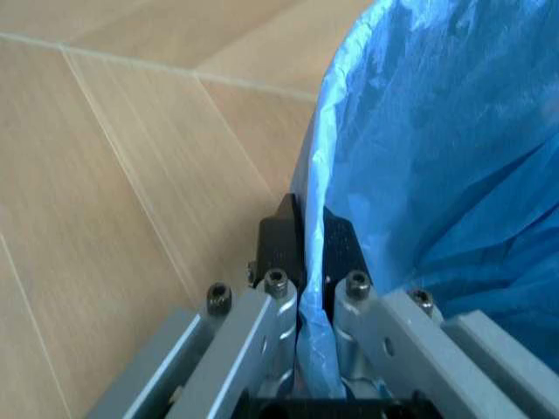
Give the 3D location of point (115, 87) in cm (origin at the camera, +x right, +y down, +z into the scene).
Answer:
(-23.7, -13.6, 41.0)

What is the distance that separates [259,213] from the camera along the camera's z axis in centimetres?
37.1

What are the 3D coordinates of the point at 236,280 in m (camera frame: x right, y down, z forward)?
(-0.049, 0.063, 0.339)

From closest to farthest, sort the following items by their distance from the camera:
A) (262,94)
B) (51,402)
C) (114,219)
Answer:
(51,402), (114,219), (262,94)

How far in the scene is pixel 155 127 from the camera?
1.299 ft

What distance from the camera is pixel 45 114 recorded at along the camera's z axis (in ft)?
1.262

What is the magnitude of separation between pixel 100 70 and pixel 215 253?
0.281m

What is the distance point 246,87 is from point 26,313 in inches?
13.67

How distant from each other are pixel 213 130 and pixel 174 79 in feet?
0.303

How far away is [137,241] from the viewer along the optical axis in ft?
1.127

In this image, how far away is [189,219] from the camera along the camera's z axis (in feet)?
1.178

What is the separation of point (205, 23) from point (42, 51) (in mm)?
244

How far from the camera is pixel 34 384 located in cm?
28.6

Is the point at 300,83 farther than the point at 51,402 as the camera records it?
Yes

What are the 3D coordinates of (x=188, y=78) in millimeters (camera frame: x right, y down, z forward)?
(-136, -151, 428)

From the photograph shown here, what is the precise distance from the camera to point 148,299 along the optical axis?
323mm

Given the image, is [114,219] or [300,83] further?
[300,83]

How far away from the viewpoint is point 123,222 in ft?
1.145

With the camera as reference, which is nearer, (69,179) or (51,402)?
(51,402)

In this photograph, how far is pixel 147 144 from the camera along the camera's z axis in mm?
386

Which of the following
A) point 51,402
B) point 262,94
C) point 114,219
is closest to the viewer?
point 51,402

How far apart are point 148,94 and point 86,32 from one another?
0.454 ft

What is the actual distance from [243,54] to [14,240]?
35.8 cm
